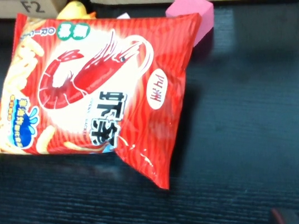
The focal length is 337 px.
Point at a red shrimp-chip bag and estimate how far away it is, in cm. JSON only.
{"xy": [94, 94], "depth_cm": 29.5}
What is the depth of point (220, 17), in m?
0.392
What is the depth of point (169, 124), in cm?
30.0
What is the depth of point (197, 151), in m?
0.332
